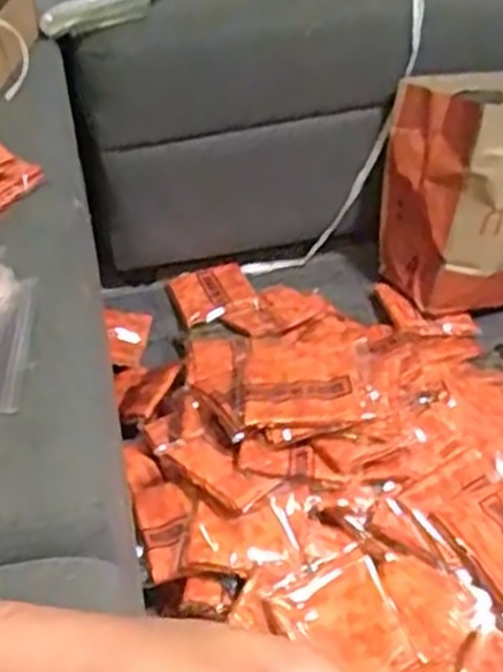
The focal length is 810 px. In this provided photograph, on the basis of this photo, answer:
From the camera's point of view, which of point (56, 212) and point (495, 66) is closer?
point (56, 212)

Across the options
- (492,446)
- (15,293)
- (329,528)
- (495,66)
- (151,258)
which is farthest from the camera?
(151,258)

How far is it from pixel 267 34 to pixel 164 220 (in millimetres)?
312

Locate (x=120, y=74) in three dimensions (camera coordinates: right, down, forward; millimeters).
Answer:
(-178, -341, 1118)

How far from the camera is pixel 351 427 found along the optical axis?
87.8 cm

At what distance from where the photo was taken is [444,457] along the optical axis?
94.4 centimetres

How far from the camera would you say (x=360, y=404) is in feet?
2.903

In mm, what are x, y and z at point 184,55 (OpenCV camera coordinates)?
(-93, -361, 1119)

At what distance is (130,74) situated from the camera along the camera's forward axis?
3.678ft

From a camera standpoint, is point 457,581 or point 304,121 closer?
point 457,581

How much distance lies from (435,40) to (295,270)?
1.247ft

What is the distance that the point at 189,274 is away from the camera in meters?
1.328

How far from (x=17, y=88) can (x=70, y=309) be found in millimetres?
403

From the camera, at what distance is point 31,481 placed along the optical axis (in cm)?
57.1

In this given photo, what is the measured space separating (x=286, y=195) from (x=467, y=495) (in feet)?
1.881

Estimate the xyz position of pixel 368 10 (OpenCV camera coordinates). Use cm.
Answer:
(14.3, -40.5, 112.1)

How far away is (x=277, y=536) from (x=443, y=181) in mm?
568

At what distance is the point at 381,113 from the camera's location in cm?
122.3

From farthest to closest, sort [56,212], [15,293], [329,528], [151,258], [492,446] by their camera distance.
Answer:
1. [151,258]
2. [492,446]
3. [329,528]
4. [56,212]
5. [15,293]

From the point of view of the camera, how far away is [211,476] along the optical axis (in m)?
0.876

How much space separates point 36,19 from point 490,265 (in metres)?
0.683

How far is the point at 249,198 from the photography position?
1286mm
